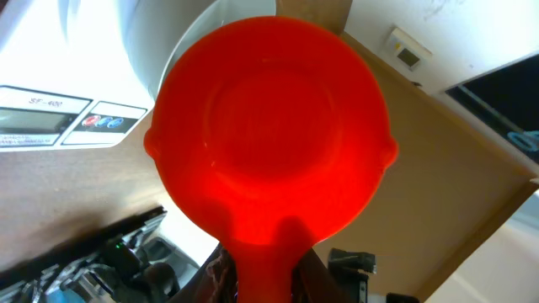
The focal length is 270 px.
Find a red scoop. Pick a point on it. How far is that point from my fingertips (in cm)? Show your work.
Where the fingertips would meet: at (267, 248), depth ≈ 9.5 cm
Red scoop: at (270, 144), depth ≈ 8.8 cm
Forward = object depth − fingertip depth = 8.8 − 9.5 = -0.7 cm
Right of the fingertips ≈ 0.1 cm
Down from the fingertips ≈ -3.6 cm
Distance = √(forward² + right² + down²) = √((-0.7)² + 0.1² + (-3.6)²) = 3.7 cm
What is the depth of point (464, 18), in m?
0.513
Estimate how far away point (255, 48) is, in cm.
8.3
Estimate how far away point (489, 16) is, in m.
0.471
